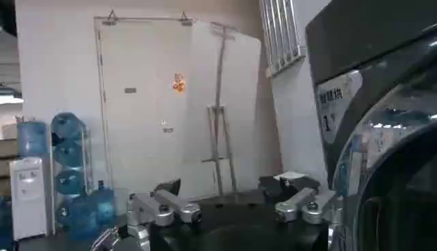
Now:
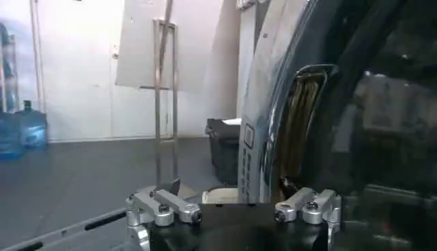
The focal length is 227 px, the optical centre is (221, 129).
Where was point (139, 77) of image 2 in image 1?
[201, 154]
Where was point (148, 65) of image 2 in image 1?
[207, 142]
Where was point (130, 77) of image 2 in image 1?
[194, 155]
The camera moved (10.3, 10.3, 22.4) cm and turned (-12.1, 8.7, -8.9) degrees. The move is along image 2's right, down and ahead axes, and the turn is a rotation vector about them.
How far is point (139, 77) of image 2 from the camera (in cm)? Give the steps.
In image 1: (201, 154)
Lens distortion: small
Corrected for the turn = (201, 154) rotated by (12.1, -8.7, 8.9) degrees = (166, 100)
Shift in x = 166 - 139 = 27 px
Pixels from centre = 166 - 221 = -55 px
Depth = (focal length × move right - pixels from centre × move ahead) / shift = (227 × 10.3 - (-55) × 22.4) / 27 = (2338.1 - (-1232)) / 27 = 3570.1 / 27 = 132.2 cm
